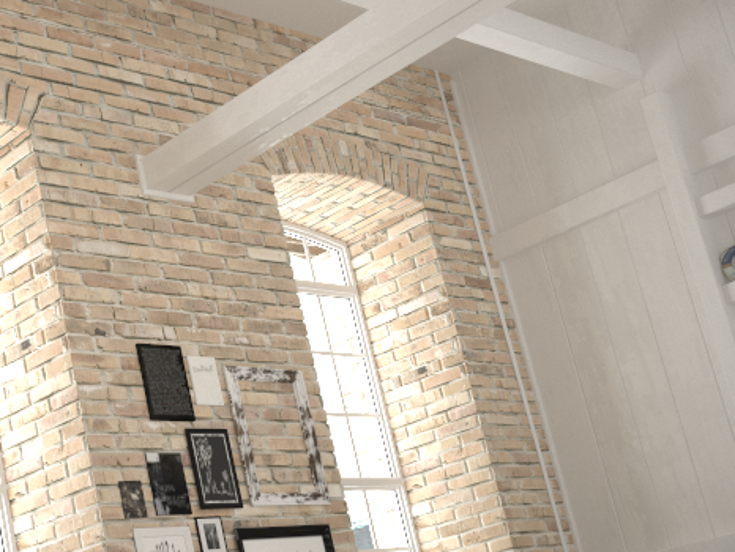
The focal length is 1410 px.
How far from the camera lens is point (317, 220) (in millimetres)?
9299

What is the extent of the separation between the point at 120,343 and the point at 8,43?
1.61 metres

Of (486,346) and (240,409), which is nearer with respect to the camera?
(240,409)

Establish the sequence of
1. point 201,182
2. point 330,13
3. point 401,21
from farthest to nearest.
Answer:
point 330,13, point 201,182, point 401,21

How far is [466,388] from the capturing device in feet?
29.4

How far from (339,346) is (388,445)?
713 mm

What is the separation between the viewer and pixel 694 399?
8849mm

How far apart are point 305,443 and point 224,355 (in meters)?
0.67

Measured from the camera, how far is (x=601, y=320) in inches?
365

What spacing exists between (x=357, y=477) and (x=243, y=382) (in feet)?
5.95

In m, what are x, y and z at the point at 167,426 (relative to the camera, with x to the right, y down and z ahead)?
(-0.95, 0.73, 6.80)

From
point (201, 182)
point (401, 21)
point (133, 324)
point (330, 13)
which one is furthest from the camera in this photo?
point (330, 13)

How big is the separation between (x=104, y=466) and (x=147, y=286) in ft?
3.50

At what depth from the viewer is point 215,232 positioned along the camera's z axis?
7.61 m

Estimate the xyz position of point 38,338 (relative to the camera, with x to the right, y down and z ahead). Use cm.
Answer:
(-156, 29, 664)

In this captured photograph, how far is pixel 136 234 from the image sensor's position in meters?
7.13

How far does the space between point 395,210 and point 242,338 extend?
218 cm

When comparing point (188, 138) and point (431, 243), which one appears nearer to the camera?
point (188, 138)

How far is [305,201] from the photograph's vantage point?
8987 millimetres

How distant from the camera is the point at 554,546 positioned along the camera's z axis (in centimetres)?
902

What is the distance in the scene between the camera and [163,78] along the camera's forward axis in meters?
7.78

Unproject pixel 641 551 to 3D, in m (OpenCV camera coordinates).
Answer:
(1.63, 1.68, 8.95)

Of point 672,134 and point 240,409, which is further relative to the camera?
point 672,134
